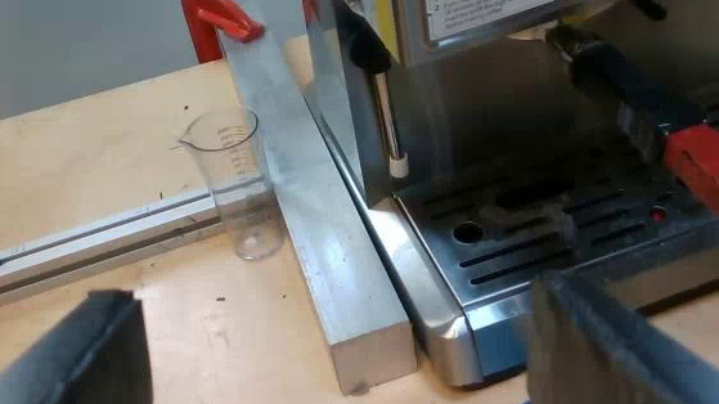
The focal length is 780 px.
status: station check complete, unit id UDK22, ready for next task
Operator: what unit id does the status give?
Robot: it's UDK22
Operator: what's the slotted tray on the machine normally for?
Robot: it catches drips and spills while drinks are being made.
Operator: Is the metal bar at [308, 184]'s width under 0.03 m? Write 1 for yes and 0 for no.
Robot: 0
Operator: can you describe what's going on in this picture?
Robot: a shiny metal espresso machine sits on a light wooden table, next to a thick silver bar with something red at its far end. a clear beaker with markings stands beside the bar, and a slimmer metal rail runs off to the left. two dark, blurry gripper fingers show at the bottom of the view.
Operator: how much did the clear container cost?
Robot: can't tell that from the photo
